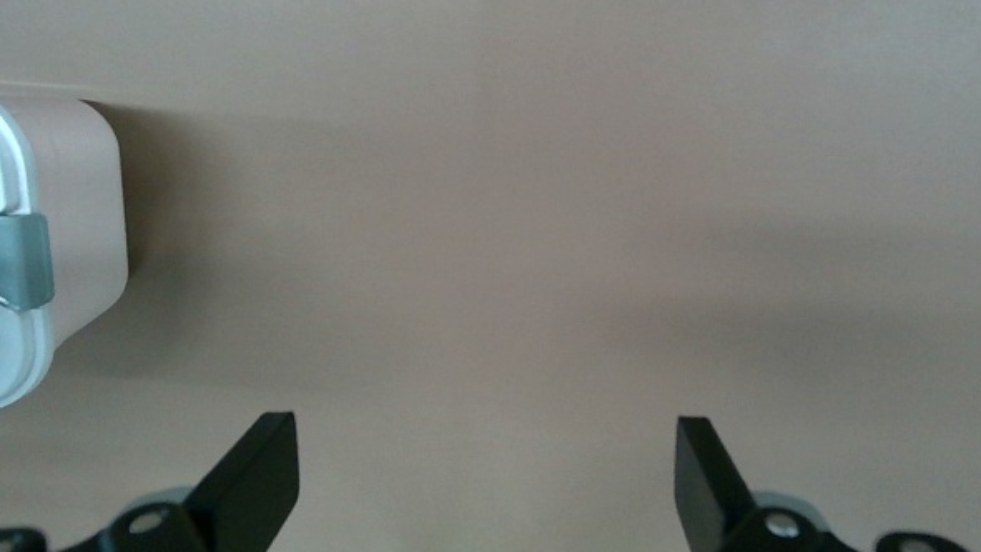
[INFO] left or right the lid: left
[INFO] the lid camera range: 0.419 metres
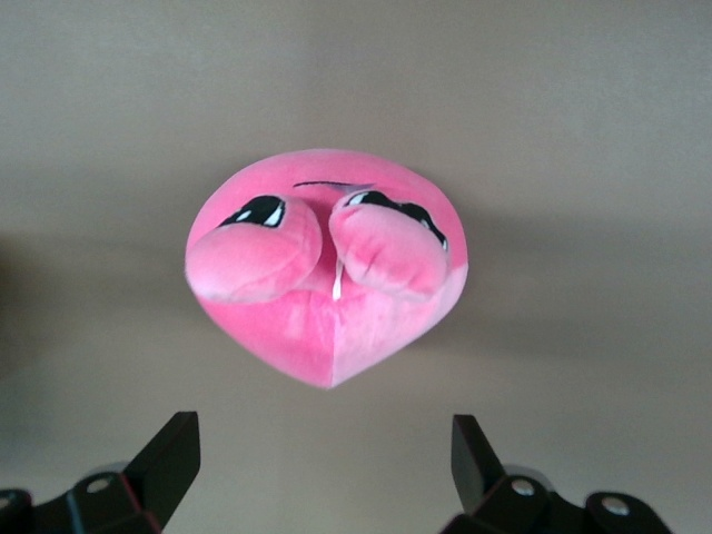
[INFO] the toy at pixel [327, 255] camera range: 0.200 metres
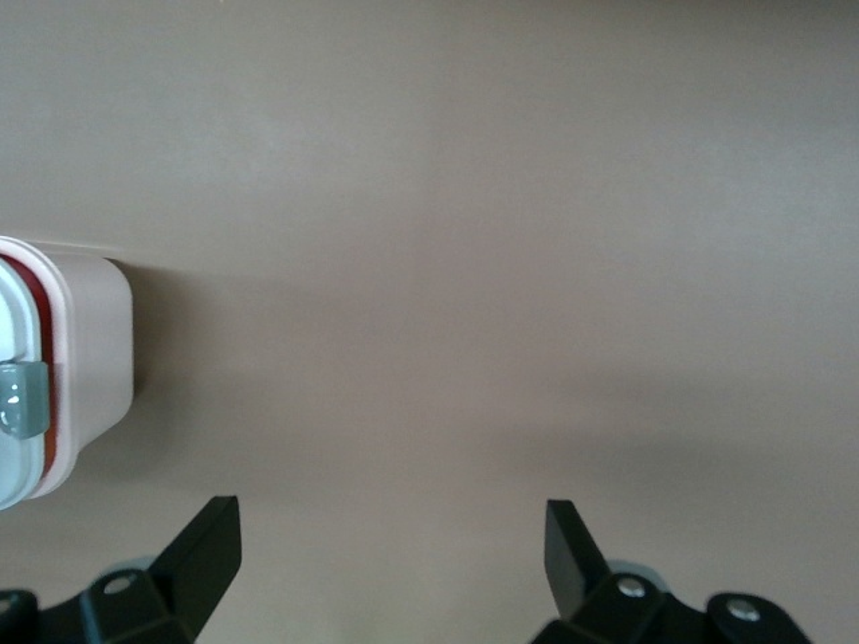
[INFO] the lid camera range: 0.415 metres
